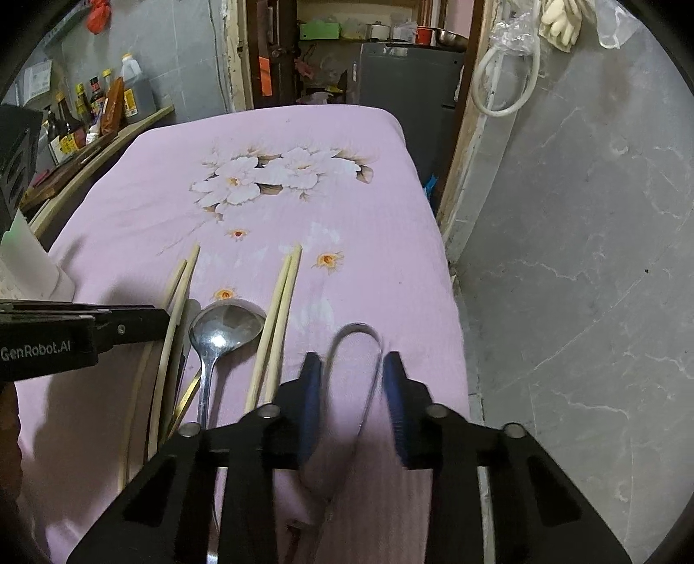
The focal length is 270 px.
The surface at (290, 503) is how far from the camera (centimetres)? Close to 8.6cm.
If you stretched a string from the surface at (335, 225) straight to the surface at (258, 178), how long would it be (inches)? I get 4.3in.
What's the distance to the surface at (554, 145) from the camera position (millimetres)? 429mm.
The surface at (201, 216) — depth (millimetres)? Roughly 196mm.
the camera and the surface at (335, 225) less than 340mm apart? yep
